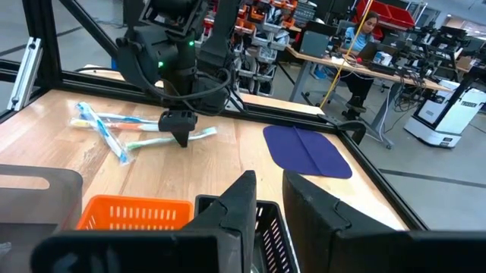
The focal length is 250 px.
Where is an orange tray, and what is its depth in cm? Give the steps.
Location: (114, 212)
Edge pixels: (84, 212), (192, 213)
Size in pixels = sqrt((192 - 84)**2 + (213 - 212)**2) = 108 px
Real size ~ 11.2 cm
Distance = focal length * real size / size in pixels = 250 * 11.2 / 108 = 25.9 cm
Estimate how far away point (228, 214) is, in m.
0.065
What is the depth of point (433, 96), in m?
3.006
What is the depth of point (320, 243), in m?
0.065
